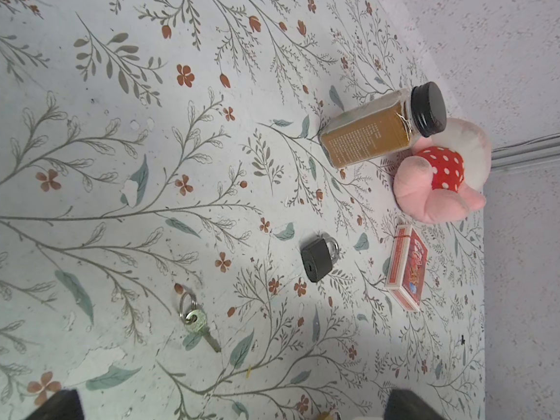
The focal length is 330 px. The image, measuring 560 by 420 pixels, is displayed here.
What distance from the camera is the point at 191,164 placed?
0.777 ft

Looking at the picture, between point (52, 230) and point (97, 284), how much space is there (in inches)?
1.49

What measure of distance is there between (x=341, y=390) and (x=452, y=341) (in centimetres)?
31.0

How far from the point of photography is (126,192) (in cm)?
19.8

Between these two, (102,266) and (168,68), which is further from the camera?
(168,68)

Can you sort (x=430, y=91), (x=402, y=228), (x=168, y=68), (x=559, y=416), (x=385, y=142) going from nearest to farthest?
(x=168, y=68) → (x=430, y=91) → (x=385, y=142) → (x=402, y=228) → (x=559, y=416)

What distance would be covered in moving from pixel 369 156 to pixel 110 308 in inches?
10.56

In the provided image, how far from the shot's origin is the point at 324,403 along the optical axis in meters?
0.314

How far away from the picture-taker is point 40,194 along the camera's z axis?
0.533 feet

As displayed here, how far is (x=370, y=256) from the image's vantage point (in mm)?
409

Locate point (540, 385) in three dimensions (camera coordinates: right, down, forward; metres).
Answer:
(0.461, 0.297, 0.651)

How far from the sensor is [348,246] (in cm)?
37.8

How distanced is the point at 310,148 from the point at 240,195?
112 millimetres

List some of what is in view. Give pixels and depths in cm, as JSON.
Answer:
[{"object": "black padlock", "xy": [317, 257], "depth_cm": 31.3}, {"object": "ringed key", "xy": [196, 322], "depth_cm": 21.9}]

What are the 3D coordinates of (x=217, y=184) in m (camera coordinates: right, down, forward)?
(-0.051, -0.018, 0.253)

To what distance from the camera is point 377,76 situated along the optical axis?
0.486m

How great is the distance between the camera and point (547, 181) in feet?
2.549

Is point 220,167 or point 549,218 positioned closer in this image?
point 220,167
